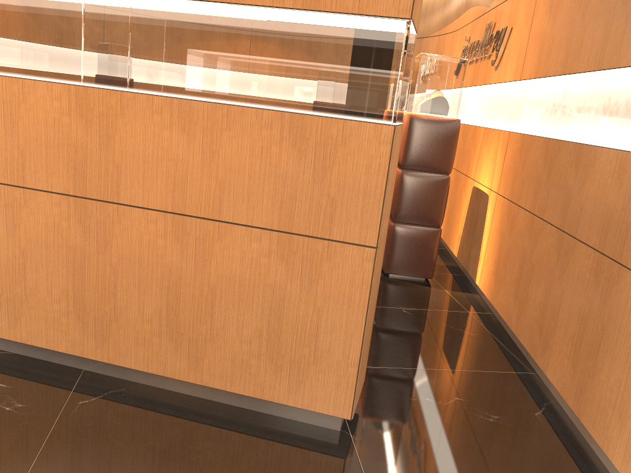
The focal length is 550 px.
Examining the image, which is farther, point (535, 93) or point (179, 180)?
point (535, 93)

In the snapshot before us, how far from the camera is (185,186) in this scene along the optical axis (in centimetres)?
246

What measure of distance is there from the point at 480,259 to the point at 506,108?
4.33 feet

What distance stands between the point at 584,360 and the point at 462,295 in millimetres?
2037

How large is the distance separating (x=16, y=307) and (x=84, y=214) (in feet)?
2.21

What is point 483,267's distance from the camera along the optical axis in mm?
4706

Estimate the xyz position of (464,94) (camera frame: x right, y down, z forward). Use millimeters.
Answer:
(1709, -1632, 6277)

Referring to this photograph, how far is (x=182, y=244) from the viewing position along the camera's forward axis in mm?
2526

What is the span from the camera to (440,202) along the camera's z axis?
488 cm

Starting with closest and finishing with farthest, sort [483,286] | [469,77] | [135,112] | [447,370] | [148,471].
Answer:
[148,471] → [135,112] → [447,370] → [483,286] → [469,77]

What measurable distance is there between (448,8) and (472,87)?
2.16 metres

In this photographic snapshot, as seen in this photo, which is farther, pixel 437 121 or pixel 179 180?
pixel 437 121

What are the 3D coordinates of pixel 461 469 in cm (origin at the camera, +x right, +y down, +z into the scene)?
(65, 104, 243)

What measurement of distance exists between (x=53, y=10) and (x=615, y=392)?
120 inches

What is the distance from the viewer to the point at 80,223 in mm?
2626

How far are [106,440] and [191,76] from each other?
63.2 inches

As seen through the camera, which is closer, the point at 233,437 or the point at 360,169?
the point at 360,169

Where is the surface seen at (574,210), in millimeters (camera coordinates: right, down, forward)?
(1476, -146, 3120)

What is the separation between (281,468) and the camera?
229 centimetres

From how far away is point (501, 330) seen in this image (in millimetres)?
4117

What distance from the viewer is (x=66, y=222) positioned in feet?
8.67

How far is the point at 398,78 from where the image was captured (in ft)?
7.10

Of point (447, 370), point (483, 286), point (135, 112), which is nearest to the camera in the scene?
point (135, 112)
